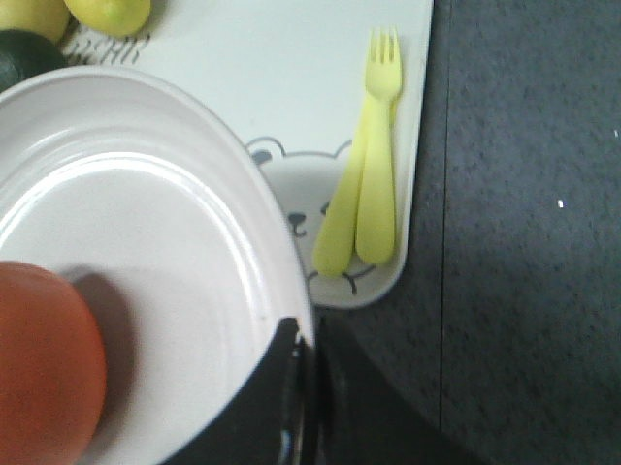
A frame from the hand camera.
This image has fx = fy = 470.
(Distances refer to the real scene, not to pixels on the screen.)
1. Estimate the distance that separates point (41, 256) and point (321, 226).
Approximately 141 millimeters.
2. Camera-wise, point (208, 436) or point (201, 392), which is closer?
Point (208, 436).
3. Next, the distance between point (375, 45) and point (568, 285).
Approximately 190 millimeters.
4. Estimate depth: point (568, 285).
Approximately 233 millimeters.
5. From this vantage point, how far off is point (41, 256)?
Approximately 181 millimeters.
